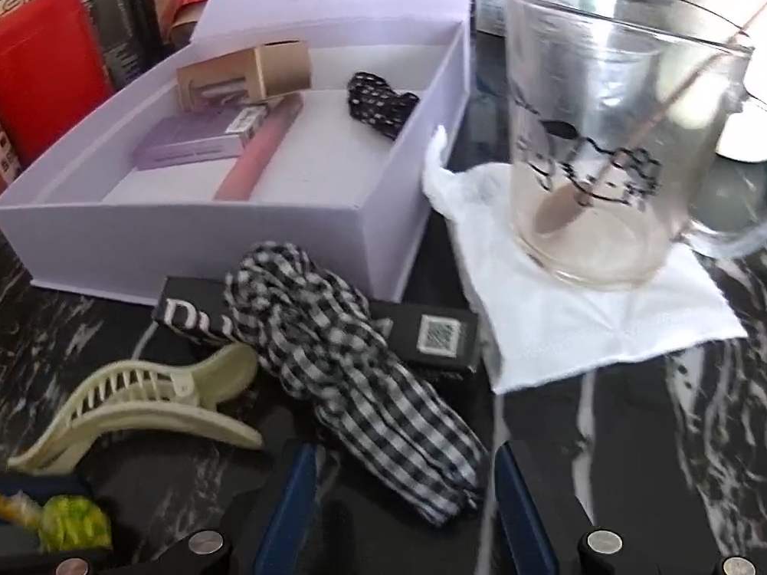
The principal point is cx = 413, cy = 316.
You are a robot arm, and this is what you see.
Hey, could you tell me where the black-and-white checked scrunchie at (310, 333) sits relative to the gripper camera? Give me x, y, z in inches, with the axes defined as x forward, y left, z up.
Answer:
(4.9, 1.0, -0.1)
